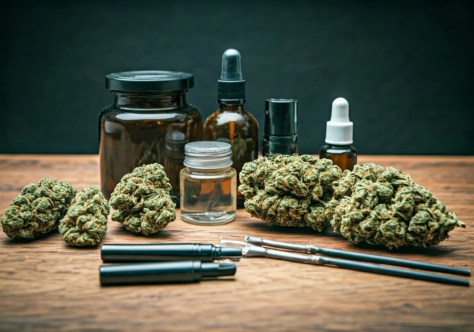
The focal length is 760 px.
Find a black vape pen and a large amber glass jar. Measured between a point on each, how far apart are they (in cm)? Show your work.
Black vape pen: at (167, 252), depth: about 39.5 cm
Large amber glass jar: at (147, 125), depth: about 47.7 cm
Difference in the image plane: about 7.3 cm
Depth difference = 47.7 - 39.5 = 8.2 cm
Straight-line distance = sqrt(difference in the image plane^2 + depth difference^2) = sqrt(7.3^2 + 8.2^2) = 11.0 cm
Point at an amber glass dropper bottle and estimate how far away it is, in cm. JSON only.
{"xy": [233, 116], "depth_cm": 49.1}
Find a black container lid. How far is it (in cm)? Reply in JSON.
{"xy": [149, 80], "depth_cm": 47.3}
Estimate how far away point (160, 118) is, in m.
0.479
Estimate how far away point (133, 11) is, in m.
0.646
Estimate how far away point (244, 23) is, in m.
0.652
